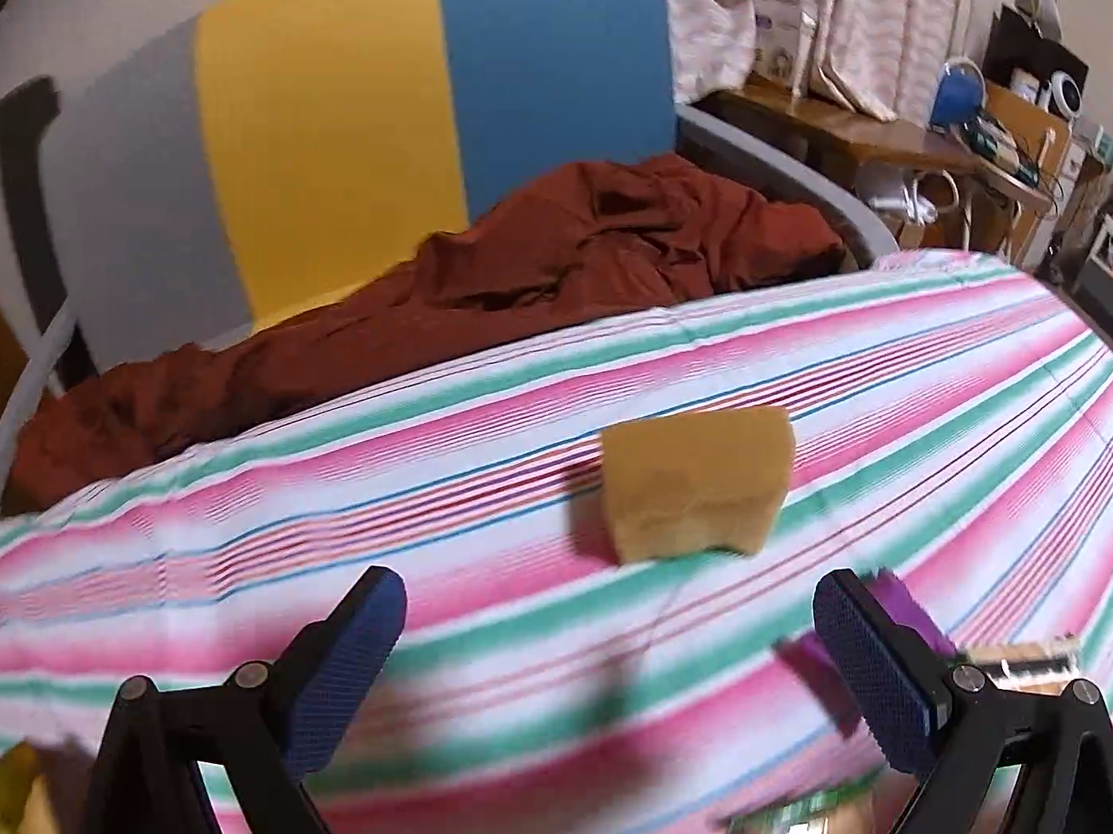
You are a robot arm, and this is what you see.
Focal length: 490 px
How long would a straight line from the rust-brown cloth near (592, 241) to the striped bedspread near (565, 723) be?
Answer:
38.3 centimetres.
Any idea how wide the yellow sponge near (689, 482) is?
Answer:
7.5 centimetres.
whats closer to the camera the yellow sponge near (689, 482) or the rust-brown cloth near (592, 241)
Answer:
The yellow sponge.
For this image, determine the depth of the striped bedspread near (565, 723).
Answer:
16.5 centimetres.
